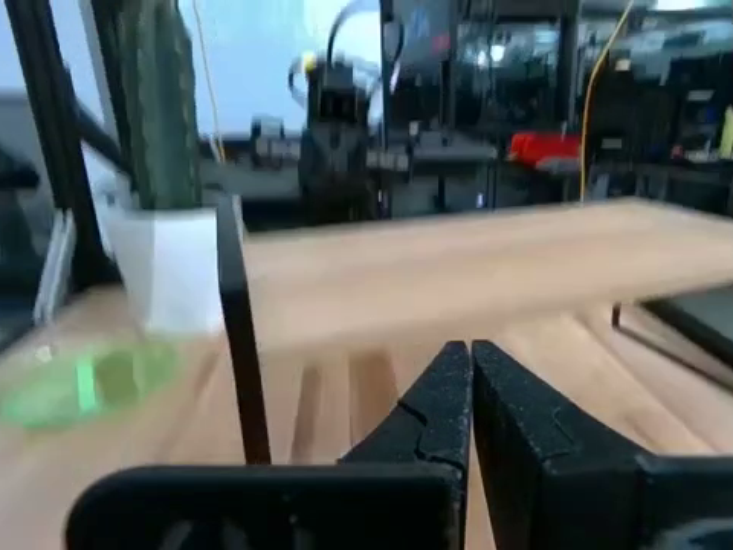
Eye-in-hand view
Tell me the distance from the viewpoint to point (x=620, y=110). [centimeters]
Looks like 225.0 centimeters.
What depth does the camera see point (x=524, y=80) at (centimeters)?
That's 323.0 centimeters.
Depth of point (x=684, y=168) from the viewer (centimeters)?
229.5 centimeters, roughly.
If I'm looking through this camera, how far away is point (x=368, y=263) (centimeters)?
It's 32.6 centimeters away.
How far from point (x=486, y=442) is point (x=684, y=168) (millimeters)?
Around 2767 millimeters.
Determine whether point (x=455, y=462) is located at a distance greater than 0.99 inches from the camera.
Yep.
